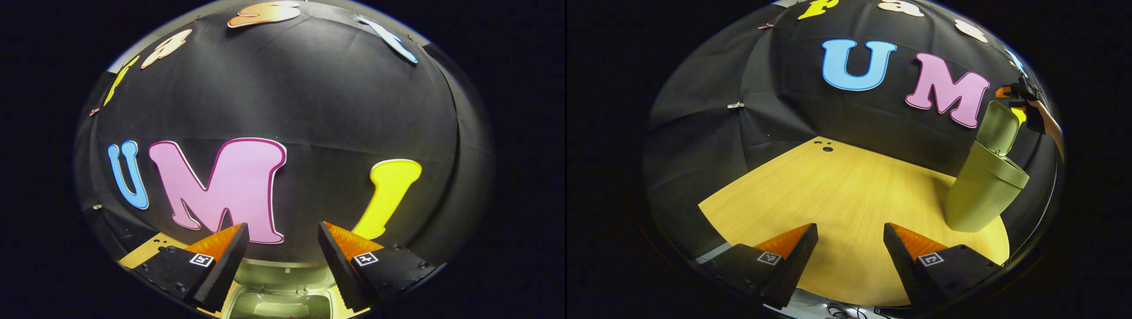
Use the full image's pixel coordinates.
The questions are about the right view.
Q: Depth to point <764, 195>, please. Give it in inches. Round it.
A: It's about 14 in away.
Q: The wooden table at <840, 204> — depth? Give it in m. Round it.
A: Maybe 0.40 m.
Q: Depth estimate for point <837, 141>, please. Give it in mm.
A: I'd estimate 851 mm.
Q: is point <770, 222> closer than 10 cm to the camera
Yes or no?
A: No
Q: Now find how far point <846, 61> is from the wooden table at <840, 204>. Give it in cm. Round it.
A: ~64 cm
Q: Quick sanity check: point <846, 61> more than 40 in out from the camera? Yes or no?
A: No
